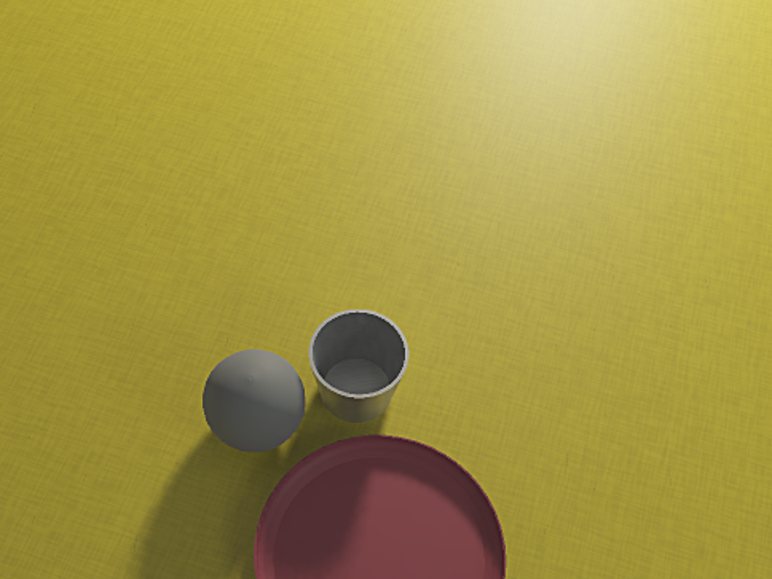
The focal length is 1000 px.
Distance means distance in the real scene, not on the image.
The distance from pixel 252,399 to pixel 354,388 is 10 cm.
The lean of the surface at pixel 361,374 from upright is 90 deg.
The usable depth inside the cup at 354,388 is 5 cm.
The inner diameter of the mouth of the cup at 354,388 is 6 cm.
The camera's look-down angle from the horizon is 58 deg.
